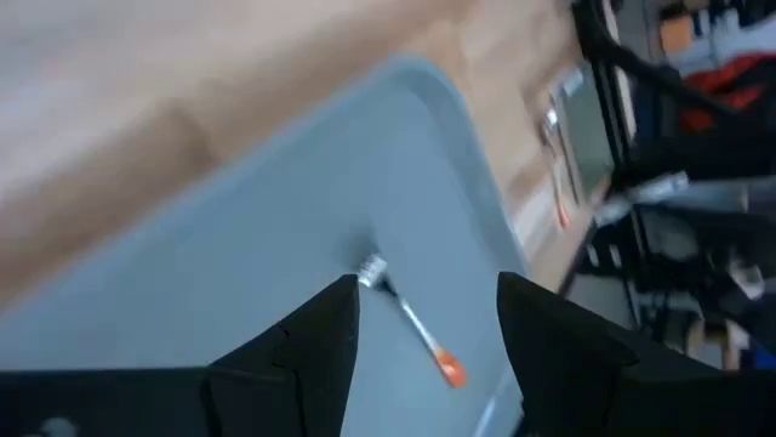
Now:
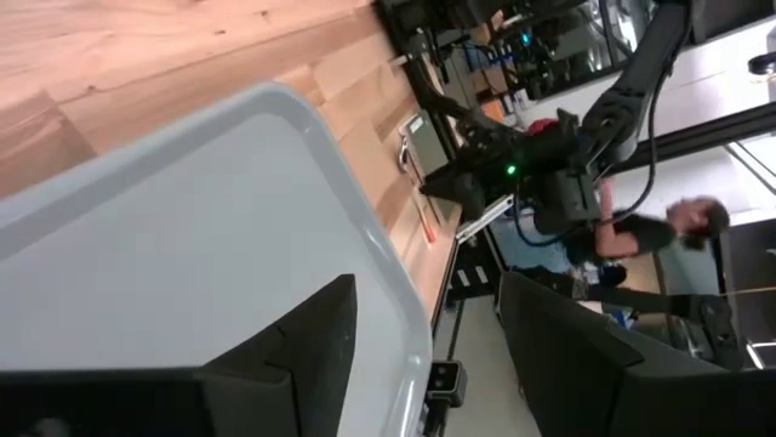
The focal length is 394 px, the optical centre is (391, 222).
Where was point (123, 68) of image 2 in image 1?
[250, 55]
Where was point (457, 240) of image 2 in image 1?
[596, 222]
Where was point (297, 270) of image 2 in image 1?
[408, 267]
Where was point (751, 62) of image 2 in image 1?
out of view
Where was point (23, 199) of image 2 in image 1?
[151, 219]
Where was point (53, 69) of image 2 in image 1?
[184, 67]
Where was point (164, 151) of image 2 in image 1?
[283, 151]
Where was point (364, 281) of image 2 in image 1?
[478, 275]
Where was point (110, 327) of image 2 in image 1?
[224, 331]
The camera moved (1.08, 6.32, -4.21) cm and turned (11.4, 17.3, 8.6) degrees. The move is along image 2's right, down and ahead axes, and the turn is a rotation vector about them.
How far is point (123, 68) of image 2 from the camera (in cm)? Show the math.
Same point in image 1: (250, 55)
Lens distortion: small
With the camera's turn undone = (250, 55) rotated by (-11.4, -17.3, -8.6) degrees = (87, 155)
Parallax in y = 155 - 68 = 87 px
Pixels from centre = 155 - 222 = -67 px
Depth = (focal length * move down - pixels from centre * move ahead) / parallax = (394 * 6.32 - (-67) * (-4.21)) / 87 = (2490.08 - 282.07) / 87 = 2208.01 / 87 = 25.4 cm
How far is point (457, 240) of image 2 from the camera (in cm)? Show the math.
Same point in image 1: (596, 222)
Lens distortion: small
With the camera's turn undone = (596, 222) rotated by (-11.4, -17.3, -8.6) degrees = (467, 278)
Parallax in y = 278 - 240 = 38 px
Pixels from centre = 278 - 222 = 56 px
Depth = (focal length * move down - pixels from centre * move ahead) / parallax = (394 * 6.32 - 56 * (-4.21)) / 38 = (2490.08 - (-235.76)) / 38 = 2725.84 / 38 = 71.7 cm
